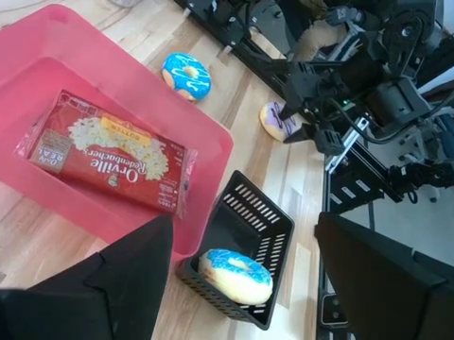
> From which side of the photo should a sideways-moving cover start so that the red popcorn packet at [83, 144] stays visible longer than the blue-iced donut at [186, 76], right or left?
right
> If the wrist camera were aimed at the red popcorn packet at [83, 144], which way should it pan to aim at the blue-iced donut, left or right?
right
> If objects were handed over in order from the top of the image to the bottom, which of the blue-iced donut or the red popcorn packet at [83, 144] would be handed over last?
the red popcorn packet
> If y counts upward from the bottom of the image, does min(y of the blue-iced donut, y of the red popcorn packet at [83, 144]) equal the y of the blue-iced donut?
no
